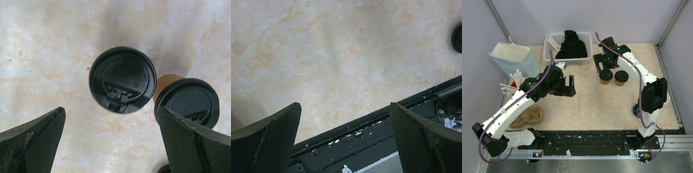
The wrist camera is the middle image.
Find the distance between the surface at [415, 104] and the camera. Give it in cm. 46.1 centimetres, roughly.
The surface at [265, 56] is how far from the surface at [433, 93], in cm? Around 47.0 centimetres.
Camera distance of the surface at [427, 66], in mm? 443 millimetres, roughly.
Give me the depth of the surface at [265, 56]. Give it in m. I'd estimate 0.316 metres.
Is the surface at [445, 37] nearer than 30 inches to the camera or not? Yes
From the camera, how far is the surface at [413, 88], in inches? Depth: 17.5 inches.
